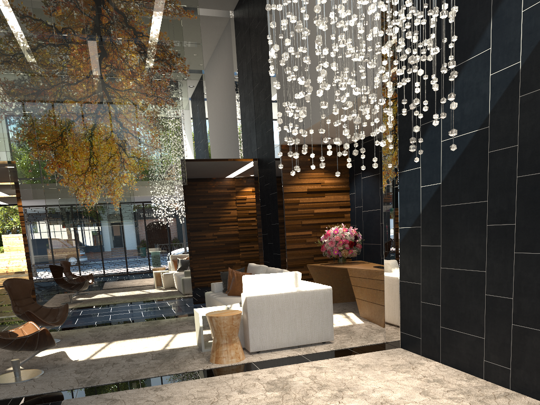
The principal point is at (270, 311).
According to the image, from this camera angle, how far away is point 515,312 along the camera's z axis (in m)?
3.45

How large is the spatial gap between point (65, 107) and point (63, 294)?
10.4 feet

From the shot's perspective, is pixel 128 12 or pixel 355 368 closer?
pixel 355 368

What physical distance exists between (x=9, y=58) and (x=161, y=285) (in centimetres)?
426

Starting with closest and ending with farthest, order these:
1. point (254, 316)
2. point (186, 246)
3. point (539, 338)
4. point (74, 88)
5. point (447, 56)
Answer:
point (539, 338)
point (447, 56)
point (254, 316)
point (74, 88)
point (186, 246)

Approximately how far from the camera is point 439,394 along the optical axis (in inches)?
140

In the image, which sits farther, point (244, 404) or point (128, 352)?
point (128, 352)

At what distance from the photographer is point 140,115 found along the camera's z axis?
7452mm

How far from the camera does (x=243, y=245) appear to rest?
12.2 m

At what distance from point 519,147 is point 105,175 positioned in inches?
244

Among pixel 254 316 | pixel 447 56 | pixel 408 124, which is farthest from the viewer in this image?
pixel 254 316

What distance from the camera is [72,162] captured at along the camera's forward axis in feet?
23.8

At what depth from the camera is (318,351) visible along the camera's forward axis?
16.5 ft

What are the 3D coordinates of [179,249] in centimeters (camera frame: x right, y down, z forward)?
(-176, -121, 886)

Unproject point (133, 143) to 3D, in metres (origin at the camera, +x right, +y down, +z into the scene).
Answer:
(-2.25, -2.77, 7.48)

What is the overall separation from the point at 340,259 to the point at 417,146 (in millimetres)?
3249

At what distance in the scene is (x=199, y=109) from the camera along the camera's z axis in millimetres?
8596

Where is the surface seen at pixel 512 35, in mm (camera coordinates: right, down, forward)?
(1711, -1953, 3210)

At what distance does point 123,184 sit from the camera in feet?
24.7

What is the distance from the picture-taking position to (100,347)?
19.3 ft

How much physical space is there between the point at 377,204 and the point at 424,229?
3249 mm

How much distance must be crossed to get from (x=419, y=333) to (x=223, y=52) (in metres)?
6.89

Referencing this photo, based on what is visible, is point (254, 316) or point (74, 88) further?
point (74, 88)
